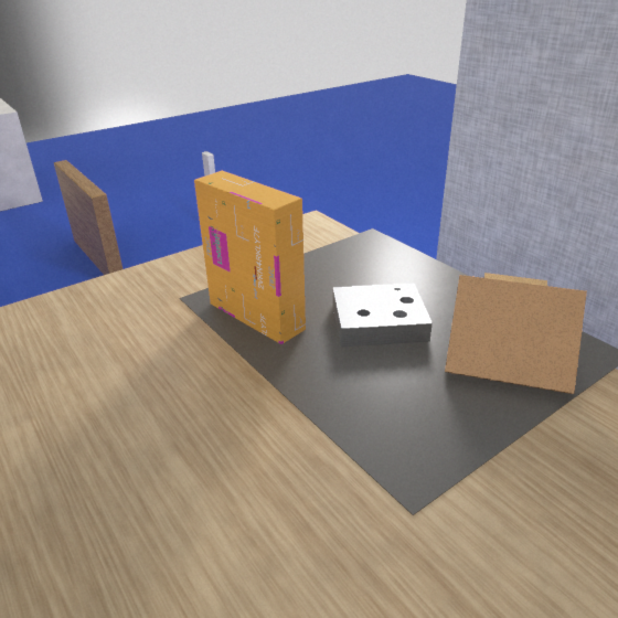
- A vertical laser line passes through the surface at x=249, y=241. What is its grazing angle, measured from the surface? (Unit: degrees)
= 0
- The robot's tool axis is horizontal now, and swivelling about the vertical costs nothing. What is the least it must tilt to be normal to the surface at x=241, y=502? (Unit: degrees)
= 90
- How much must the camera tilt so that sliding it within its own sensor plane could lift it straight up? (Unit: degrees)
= 33
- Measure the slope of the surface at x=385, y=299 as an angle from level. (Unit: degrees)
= 0
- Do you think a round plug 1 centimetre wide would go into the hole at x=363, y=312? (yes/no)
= yes
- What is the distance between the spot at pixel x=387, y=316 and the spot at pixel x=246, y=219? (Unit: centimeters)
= 21
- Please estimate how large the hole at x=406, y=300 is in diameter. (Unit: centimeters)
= 2
